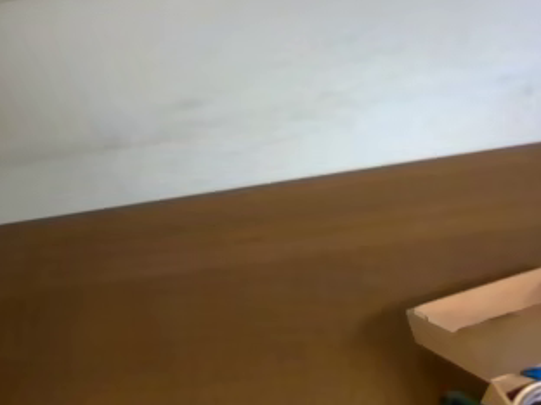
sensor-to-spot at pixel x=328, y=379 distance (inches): 26.0
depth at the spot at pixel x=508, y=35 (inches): 30.4
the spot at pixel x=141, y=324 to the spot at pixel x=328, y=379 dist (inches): 9.6
